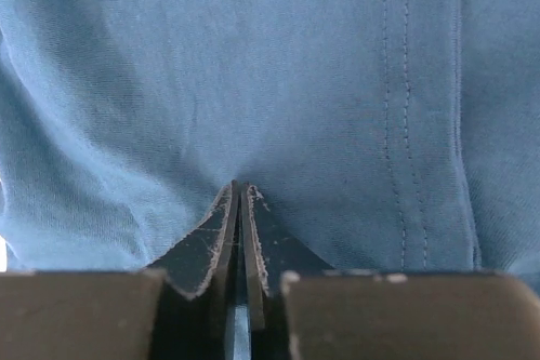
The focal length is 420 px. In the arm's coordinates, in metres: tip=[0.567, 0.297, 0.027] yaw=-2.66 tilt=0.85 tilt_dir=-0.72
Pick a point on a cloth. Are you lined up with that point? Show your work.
Cloth: at (354, 44)
Where the gripper would land if it went straight down: (240, 194)
Offset right in the picture ≈ 0.039 m
Offset up in the picture ≈ 0.049 m
Picture right, in the arm's axes = (cos(yaw), sin(yaw)) = (cos(-2.66), sin(-2.66)) = (-0.886, -0.463)
Picture up, in the arm's axes = (-sin(yaw), cos(yaw)) = (0.463, -0.886)
Move = offset right · picture right + offset up · picture up = 0.039 · (-0.886, -0.463) + 0.049 · (0.463, -0.886) = (-0.012, -0.061) m
Target = tip + move = (0.567, 0.297) + (-0.012, -0.061) = (0.555, 0.236) m
Length of the move = √((-0.012)² + (-0.061)²) = 0.062 m
Lined up (within 0.02 m)? 0.062 ≥ 0.02, so no
